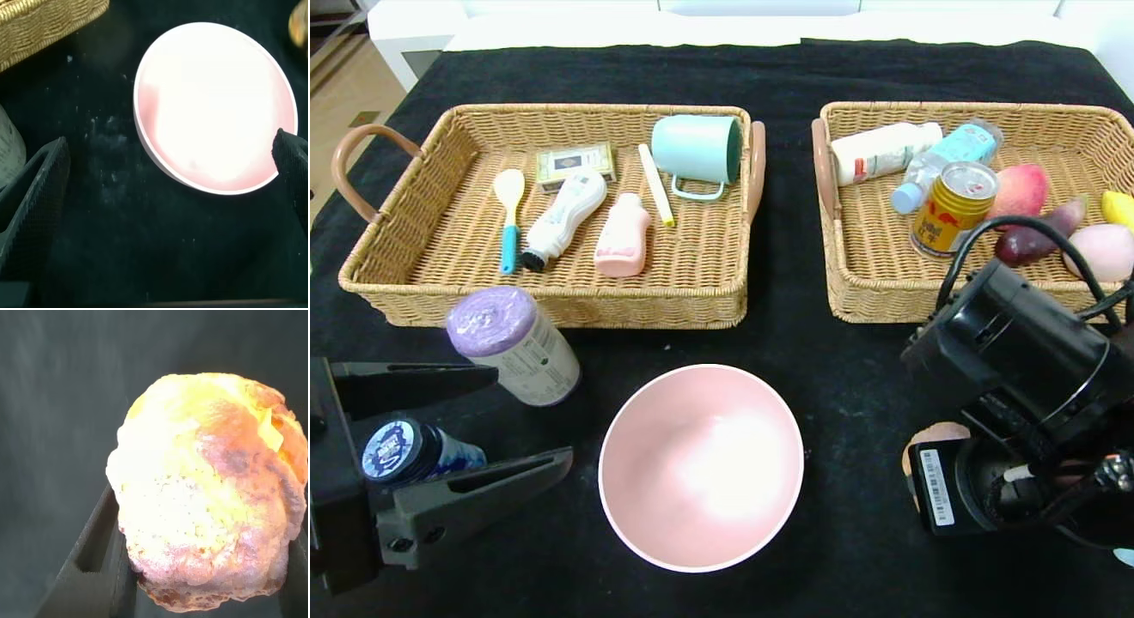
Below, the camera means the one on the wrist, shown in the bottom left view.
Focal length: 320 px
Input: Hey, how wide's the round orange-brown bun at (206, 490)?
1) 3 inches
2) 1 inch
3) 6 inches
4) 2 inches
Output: 4
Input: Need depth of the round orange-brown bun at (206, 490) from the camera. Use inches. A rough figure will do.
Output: 3 inches
